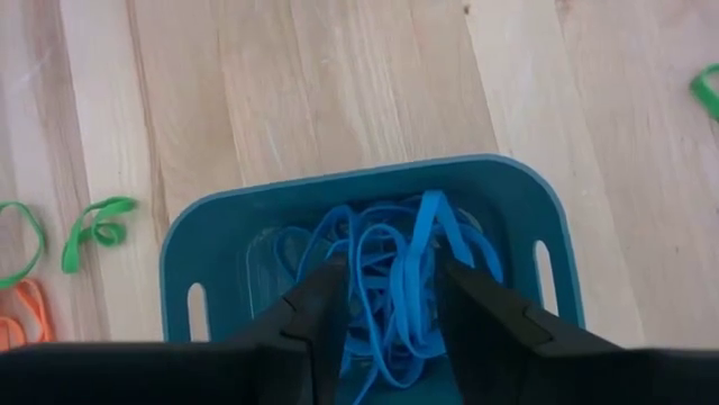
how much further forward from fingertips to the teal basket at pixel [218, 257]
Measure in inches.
Roughly 2.2 in.
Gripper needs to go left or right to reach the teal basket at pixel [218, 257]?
Left.
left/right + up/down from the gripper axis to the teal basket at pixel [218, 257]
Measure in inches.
Left: 3.1 in / down: 1.1 in.
